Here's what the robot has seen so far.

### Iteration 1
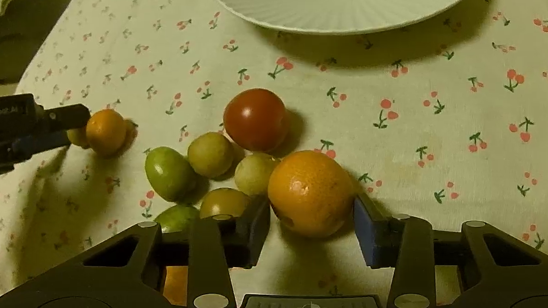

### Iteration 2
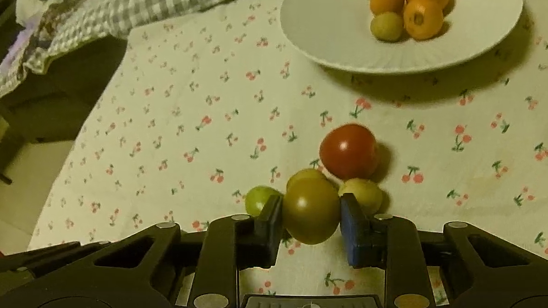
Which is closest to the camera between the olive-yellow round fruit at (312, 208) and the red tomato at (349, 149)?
the olive-yellow round fruit
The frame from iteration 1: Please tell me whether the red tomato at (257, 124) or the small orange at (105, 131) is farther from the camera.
the small orange
